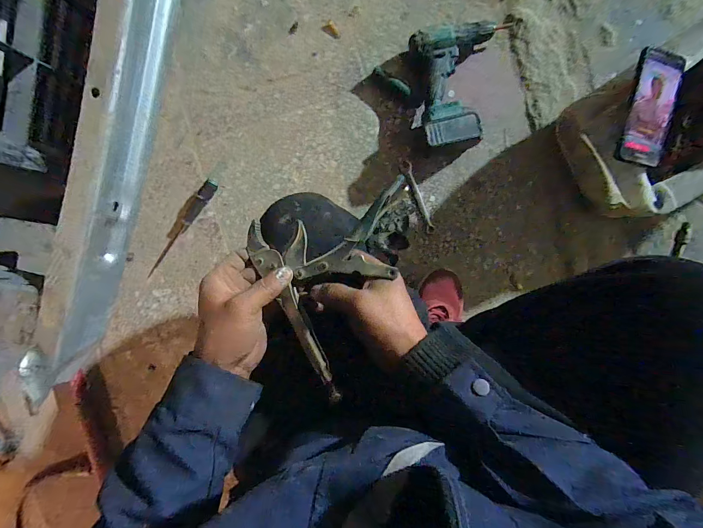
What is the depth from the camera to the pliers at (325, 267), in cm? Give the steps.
Edges: (401, 175), (330, 401)
True size parallel to the image plane ≈ 26.4 cm
Size in pixels = √((401 - 330)² + (401 - 175)²) = 237 px
Focal length ≈ 320 px
Depth = focal length × true size / size in pixels = 320 × 26.4 / 237 = 35.6 cm
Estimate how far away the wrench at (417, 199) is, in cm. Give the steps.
Edges: (402, 159), (429, 232)
True size parallel to the image plane ≈ 16.5 cm
Size in pixels = √((429 - 402)² + (232 - 159)²) = 78 px
Depth = focal length × true size / size in pixels = 320 × 16.5 / 78 = 67.7 cm
